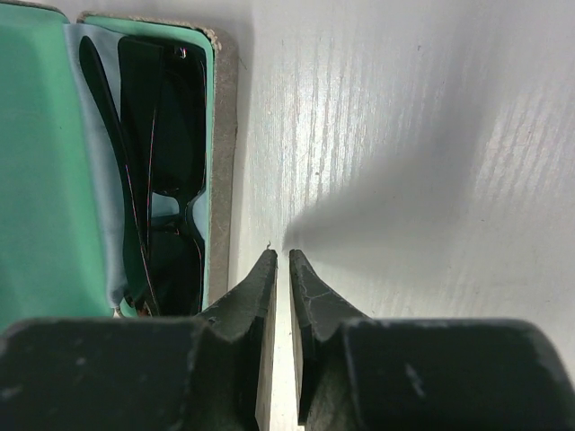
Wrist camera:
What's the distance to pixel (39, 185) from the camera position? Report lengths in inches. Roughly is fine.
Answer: 6 inches
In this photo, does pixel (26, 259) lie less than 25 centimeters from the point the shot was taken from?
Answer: yep
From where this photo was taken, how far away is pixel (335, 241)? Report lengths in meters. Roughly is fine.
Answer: 0.15 meters
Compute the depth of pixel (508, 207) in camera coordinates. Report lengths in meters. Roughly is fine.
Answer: 0.11 meters
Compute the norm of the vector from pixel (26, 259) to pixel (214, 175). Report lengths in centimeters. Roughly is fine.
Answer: 9 centimeters
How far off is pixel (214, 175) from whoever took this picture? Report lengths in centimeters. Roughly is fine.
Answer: 14 centimeters
